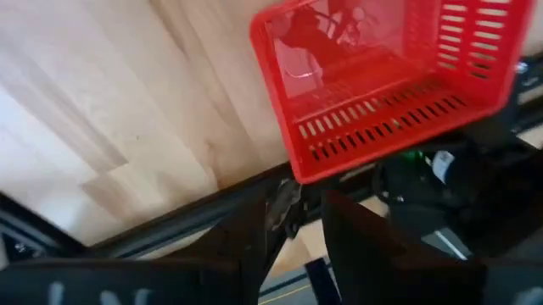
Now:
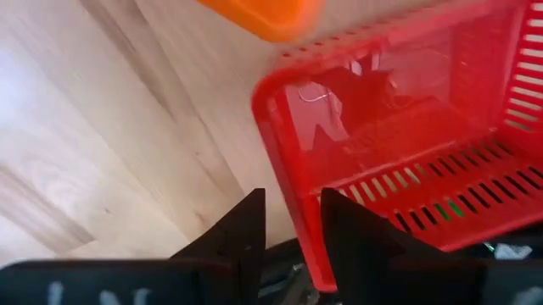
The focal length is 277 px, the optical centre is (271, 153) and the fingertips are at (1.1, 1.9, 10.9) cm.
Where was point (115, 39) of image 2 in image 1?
out of view
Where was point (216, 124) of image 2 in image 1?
[221, 66]
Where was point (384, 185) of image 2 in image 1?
[349, 114]
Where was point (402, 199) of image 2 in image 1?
[361, 122]
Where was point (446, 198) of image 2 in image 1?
[392, 119]
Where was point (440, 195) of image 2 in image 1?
[388, 118]
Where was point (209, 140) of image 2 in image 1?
[215, 78]
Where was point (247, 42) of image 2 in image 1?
out of view
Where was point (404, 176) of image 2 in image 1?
[363, 107]
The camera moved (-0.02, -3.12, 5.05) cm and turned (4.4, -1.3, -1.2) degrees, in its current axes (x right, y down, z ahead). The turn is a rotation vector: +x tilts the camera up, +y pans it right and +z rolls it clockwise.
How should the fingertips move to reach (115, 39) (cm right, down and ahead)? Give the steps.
Same point in image 1: out of view, so can't triangulate
Estimated depth ≈ 11.3 cm
Right of the camera = (x − centre x) × depth / focal length = (115 − 271) × 11.3 / 277 = -6.4 cm
Down from the camera = (y − centre y) × depth / focal length = (39 − 153) × 11.3 / 277 = -4.7 cm
From the fingertips = (right, down, depth) − fingertips = (-6.4, -4.7, 11.3) − (1.1, 1.9, 10.9) = (-7.5, -6.6, 0.4) cm
Between the fingers? no
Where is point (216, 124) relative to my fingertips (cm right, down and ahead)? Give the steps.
Same point in image 1: (221, 66)
Lens distortion: small
Corrected for the turn = (221, 66) rotated by (-4.4, 1.3, 1.2) degrees = (230, 88)
Shift in y = 88 − 124 = -36 px
Pixels from centre = 88 − 153 = -65 px
Depth = (focal length × move down − pixels from centre × move ahead) / shift = (277 × (-3.12) − (-65) × 5.05) / (-36) = (-864.24 − (-328.25)) / (-36) = -535.99 / (-36) = 14.9 cm
Right of the camera = (x − centre x) × depth / focal length = (216 − 271) × 14.9 / 277 = -3.0 cm
Down from the camera = (y − centre y) × depth / focal length = (124 − 153) × 14.9 / 277 = -1.6 cm
From the fingertips = (right, down, depth) − fingertips = (-3.0, -1.6, 14.9) − (1.1, 1.9, 10.9) = (-4.1, -3.5, 4.0) cm
Between the fingers? no
